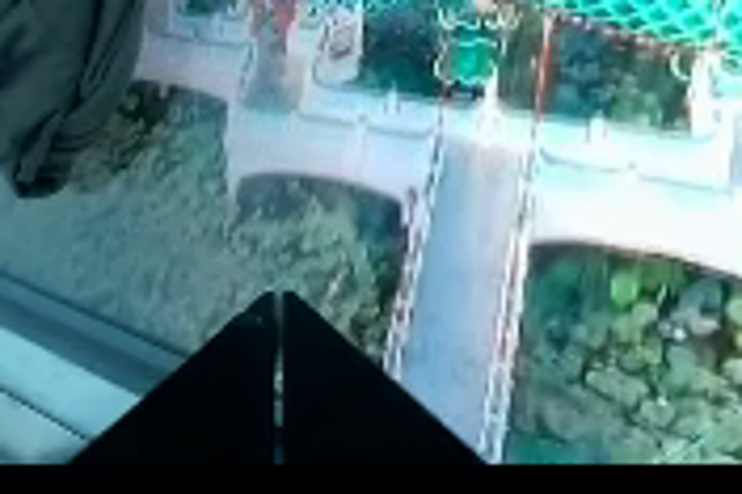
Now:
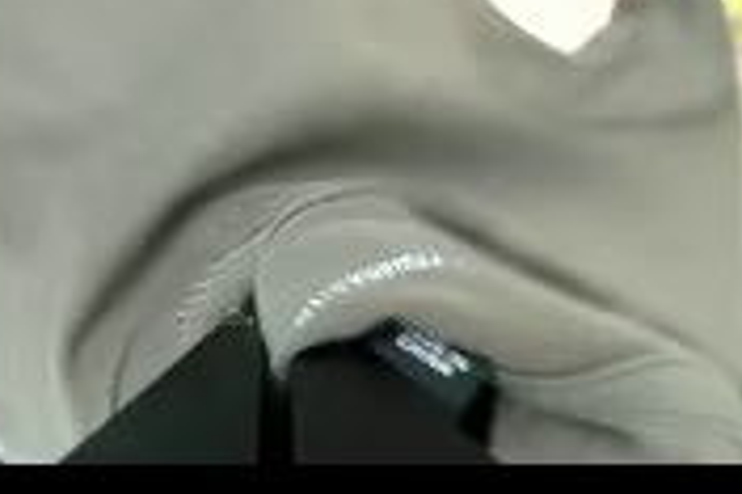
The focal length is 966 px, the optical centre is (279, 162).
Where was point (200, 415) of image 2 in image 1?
on the gripper
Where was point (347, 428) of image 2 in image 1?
on the gripper
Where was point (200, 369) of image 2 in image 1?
on the gripper
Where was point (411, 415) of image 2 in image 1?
on the gripper
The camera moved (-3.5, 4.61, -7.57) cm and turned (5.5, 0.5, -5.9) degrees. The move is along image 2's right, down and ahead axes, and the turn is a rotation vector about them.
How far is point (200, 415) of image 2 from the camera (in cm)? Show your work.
In image 1: it moves with the camera, so can't triangulate
Estimated depth ≈ 13.7 cm
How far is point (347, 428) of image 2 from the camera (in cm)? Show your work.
In image 1: it moves with the camera, so can't triangulate
Estimated depth ≈ 13.4 cm
